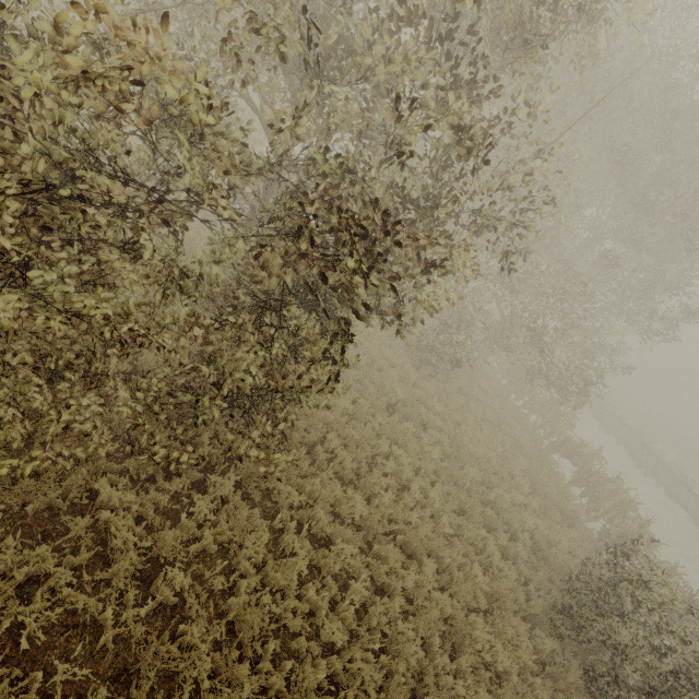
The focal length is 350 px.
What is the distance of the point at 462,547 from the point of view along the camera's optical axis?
8781 millimetres

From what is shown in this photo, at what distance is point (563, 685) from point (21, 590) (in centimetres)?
992

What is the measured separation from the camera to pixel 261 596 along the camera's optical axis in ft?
17.9

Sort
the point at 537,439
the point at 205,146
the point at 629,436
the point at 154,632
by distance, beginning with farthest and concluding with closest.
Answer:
the point at 629,436
the point at 537,439
the point at 154,632
the point at 205,146

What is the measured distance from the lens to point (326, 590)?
6223 millimetres

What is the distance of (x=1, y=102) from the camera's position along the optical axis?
2342 millimetres

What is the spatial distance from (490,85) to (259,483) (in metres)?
9.68

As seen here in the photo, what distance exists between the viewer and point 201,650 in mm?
4195

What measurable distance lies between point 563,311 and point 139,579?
55.5 ft

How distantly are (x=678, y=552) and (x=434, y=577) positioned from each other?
76.0 feet

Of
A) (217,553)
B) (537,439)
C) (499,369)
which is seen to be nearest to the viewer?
(217,553)

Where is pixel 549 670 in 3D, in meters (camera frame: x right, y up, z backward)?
(4.37, -6.99, -7.62)

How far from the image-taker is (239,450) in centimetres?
483

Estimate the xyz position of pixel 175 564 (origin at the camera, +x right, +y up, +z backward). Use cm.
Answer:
(-258, -318, -518)

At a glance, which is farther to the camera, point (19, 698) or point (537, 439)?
point (537, 439)

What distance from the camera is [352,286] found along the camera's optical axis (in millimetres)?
3475

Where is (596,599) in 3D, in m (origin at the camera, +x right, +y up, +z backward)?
(5.66, -5.71, -7.99)

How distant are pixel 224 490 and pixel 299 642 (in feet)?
8.41

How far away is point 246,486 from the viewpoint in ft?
21.7

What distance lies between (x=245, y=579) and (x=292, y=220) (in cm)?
559

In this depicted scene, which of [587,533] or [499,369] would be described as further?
[499,369]

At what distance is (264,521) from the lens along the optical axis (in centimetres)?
620

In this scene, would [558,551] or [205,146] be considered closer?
[205,146]
